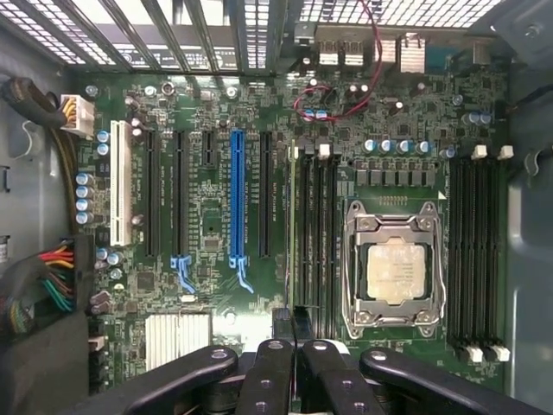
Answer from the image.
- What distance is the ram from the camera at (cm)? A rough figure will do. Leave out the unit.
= 25
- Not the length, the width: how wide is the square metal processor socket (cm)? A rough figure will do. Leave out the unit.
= 4
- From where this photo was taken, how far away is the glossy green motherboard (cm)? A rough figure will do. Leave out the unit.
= 25
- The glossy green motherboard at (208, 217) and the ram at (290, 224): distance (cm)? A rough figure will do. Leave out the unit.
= 6
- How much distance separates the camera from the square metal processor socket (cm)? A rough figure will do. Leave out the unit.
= 25
